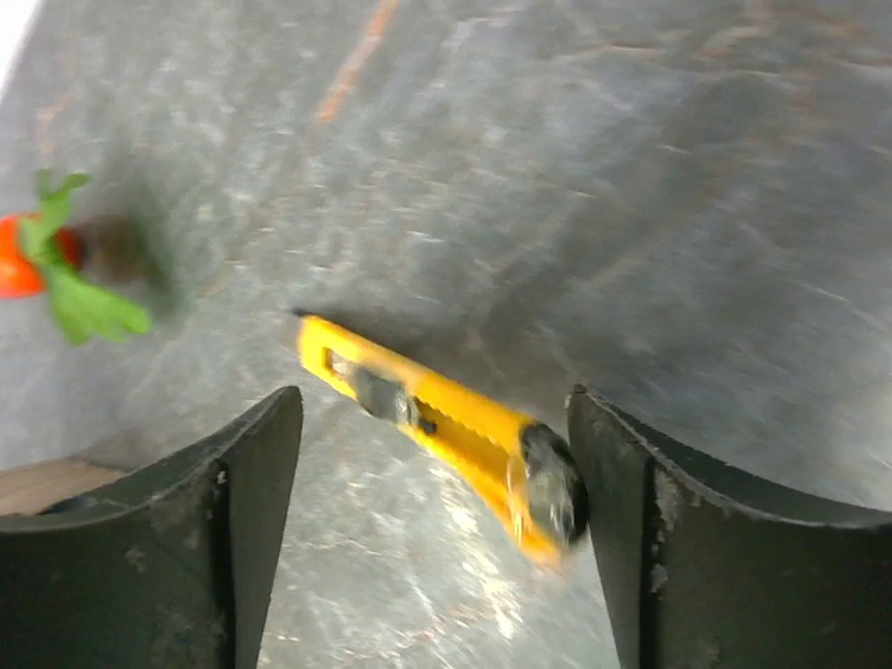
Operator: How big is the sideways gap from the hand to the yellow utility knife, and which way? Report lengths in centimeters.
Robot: Right by 1.5 centimetres.
